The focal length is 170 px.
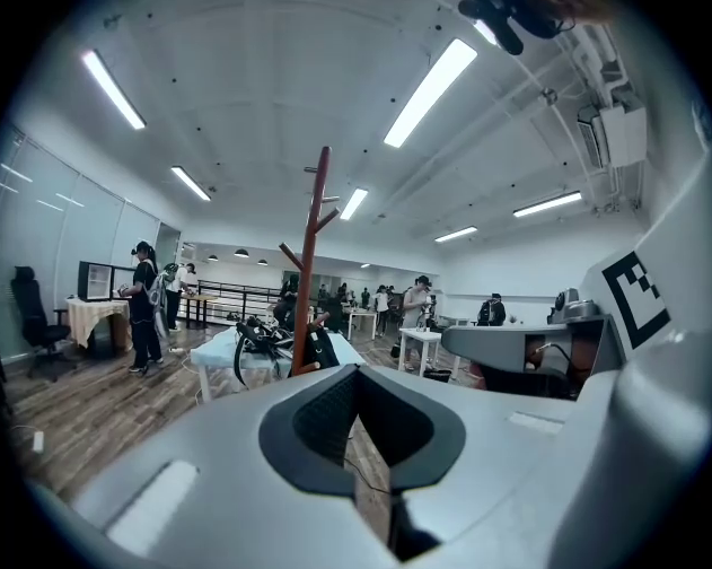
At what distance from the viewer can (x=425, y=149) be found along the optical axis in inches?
85.81

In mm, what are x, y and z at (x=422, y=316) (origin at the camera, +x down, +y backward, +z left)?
(533, -2674, -1095)

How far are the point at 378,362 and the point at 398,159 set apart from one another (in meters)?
3.72

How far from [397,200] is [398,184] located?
48.3 centimetres

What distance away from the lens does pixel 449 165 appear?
230.7 cm

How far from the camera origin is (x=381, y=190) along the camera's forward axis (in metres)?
3.50

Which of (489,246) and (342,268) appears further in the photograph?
(342,268)

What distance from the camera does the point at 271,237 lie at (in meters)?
4.19

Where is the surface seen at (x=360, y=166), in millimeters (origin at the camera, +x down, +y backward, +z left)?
(-2237, -2846, -82)

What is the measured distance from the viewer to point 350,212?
10.342ft

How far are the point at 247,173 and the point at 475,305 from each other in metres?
6.87

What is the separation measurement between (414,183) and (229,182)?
4.24m

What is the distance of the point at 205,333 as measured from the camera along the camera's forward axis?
118.27 inches

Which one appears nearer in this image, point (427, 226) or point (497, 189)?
point (497, 189)

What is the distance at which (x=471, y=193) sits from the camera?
9.277 ft

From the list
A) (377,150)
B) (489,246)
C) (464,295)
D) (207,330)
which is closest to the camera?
(377,150)

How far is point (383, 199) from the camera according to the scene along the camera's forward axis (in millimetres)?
3828

